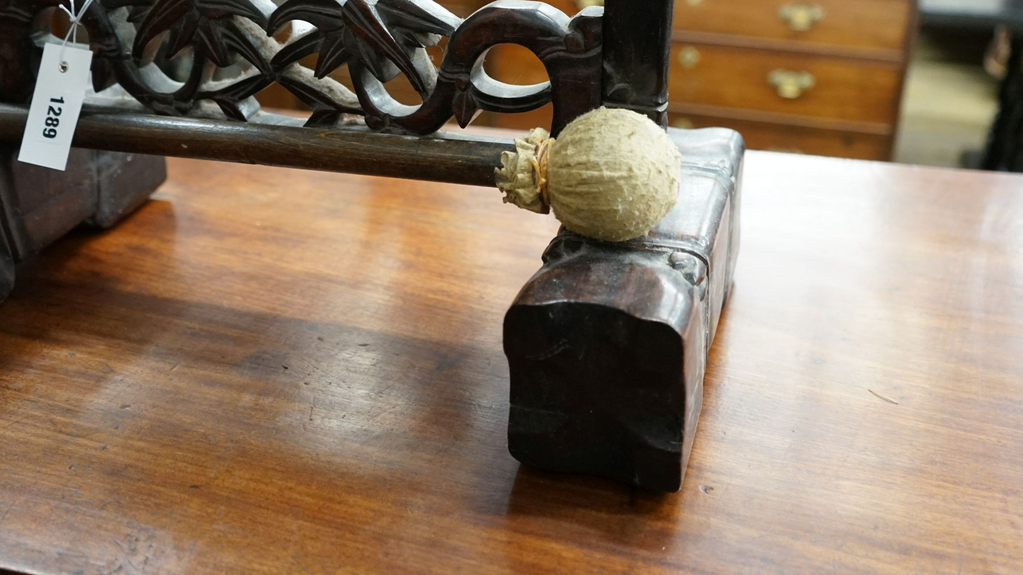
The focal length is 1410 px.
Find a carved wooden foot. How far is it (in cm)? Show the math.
Location: (628, 331)
Endpoints: (559, 468), (729, 132)
Span in the image = sqrt((729 - 559)**2 + (468 - 132)**2) = 377 px
Real span ~ 15.8 cm
Distance from the camera = focal length * real span / span in the image = 1410 * 15.8 / 377 = 59.1 cm
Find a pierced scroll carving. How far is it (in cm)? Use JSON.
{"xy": [272, 47], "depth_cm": 69.8}
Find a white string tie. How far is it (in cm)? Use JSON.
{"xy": [76, 22], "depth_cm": 70.2}
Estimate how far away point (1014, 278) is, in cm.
75.9
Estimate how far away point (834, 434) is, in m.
0.628
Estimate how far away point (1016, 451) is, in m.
0.621
